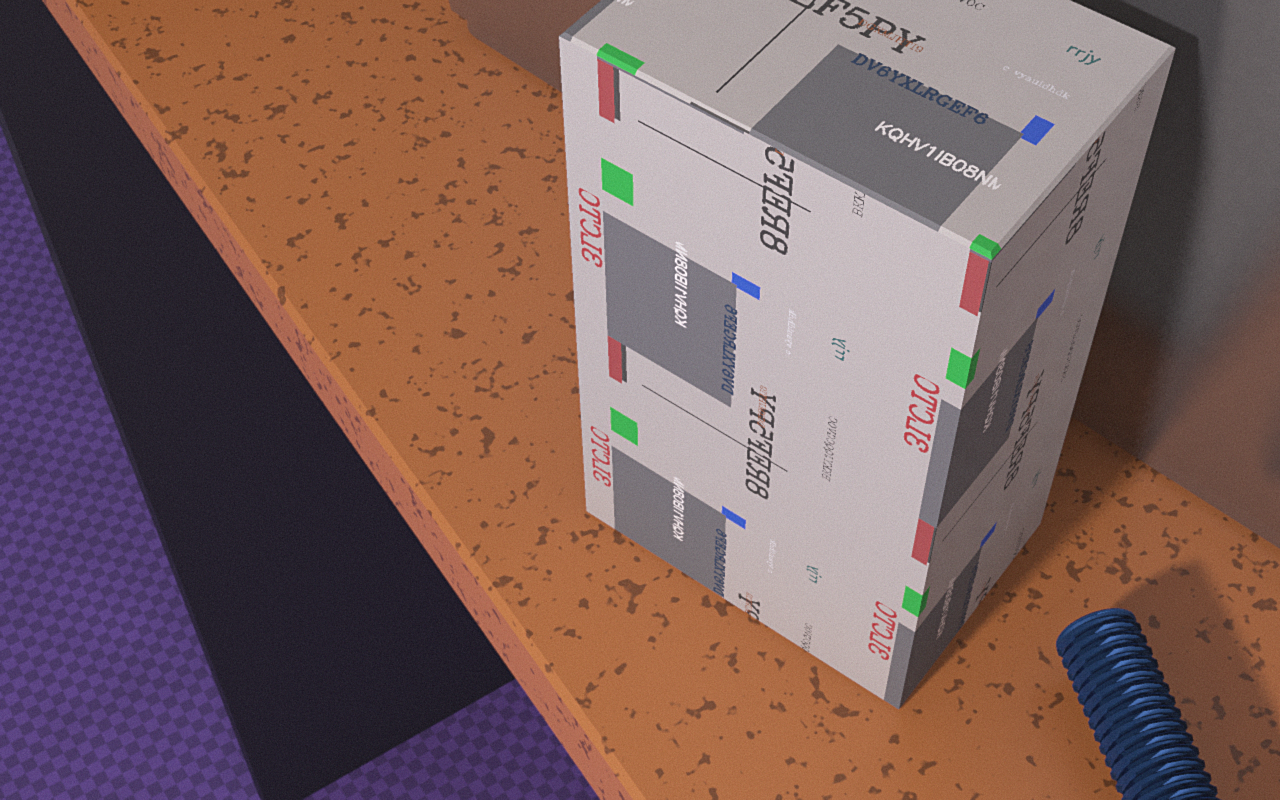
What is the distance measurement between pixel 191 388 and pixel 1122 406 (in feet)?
2.075

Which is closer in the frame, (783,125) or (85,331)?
(783,125)

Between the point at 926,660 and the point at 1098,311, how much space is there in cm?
9.1

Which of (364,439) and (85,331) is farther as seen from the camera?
(85,331)

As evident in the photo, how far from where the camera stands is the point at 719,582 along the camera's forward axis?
1.474 feet

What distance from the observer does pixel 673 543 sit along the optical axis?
1.479ft

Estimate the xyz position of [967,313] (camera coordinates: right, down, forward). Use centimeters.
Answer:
(5.7, -1.5, 32.4)

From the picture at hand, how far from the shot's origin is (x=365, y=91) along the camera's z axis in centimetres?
56.5

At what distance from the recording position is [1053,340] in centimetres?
37.8

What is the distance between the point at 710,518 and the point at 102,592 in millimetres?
1129

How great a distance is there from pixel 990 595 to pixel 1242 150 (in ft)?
0.446

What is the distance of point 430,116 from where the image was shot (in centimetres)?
55.8

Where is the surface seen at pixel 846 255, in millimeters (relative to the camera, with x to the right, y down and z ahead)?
(37, -26, 335)

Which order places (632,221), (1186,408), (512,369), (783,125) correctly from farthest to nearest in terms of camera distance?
(512,369) > (1186,408) > (632,221) > (783,125)

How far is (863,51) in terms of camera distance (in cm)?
34.2

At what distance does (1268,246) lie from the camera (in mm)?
379

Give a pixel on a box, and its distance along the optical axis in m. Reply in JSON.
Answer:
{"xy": [843, 292], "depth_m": 0.343}

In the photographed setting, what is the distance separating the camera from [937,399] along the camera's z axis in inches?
13.62
